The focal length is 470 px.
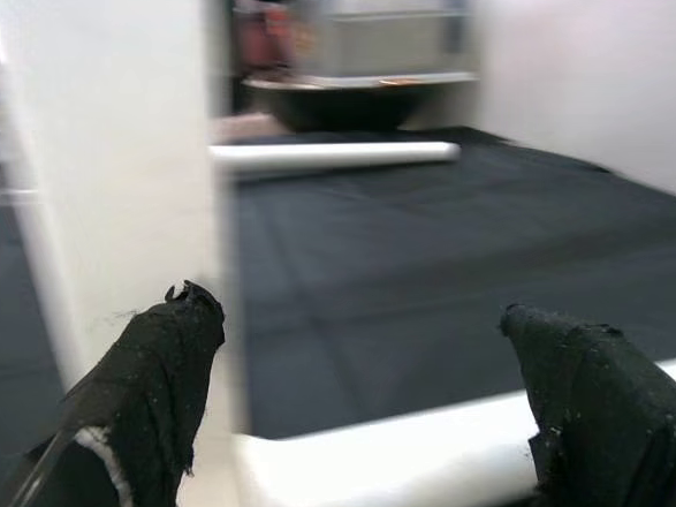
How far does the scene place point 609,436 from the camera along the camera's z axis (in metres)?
0.069

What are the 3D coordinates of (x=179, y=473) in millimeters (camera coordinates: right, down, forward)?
(-27, 37, 79)

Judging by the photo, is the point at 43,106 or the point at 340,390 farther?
the point at 340,390

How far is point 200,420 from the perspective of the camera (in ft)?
0.297

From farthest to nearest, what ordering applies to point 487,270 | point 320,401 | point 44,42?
point 487,270, point 320,401, point 44,42

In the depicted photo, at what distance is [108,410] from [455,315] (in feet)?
0.855

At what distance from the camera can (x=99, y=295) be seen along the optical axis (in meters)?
0.100

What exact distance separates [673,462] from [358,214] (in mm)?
427

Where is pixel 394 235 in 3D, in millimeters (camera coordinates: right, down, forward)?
(51, -16, 428)

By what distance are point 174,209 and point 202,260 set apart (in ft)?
0.042

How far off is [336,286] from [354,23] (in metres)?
0.598

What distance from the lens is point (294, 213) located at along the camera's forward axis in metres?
0.484

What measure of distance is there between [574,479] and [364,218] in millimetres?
400

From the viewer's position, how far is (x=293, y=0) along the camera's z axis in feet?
2.829

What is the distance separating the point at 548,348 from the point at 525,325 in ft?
0.037

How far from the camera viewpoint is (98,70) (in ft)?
0.288

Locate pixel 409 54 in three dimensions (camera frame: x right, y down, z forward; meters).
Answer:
(0.123, -0.343, 0.816)

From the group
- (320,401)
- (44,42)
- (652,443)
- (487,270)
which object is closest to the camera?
(652,443)

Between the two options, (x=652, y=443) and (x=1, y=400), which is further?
(x=1, y=400)

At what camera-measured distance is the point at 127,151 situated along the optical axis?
9.3 centimetres

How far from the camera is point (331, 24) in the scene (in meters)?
0.774

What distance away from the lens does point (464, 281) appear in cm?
34.5
